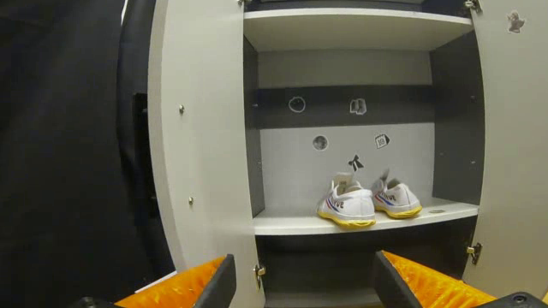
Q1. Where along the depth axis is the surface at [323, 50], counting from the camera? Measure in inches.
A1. Around 27.3 inches.

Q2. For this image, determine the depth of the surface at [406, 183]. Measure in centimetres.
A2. I'd estimate 72.7 centimetres.

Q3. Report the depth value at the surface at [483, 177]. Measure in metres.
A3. 0.437 metres from the camera.

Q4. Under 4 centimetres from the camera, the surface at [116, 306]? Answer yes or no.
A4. no

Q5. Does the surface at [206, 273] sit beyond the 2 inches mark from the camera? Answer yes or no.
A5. yes

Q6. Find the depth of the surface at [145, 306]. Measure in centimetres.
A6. Somewhere near 9.0 centimetres.

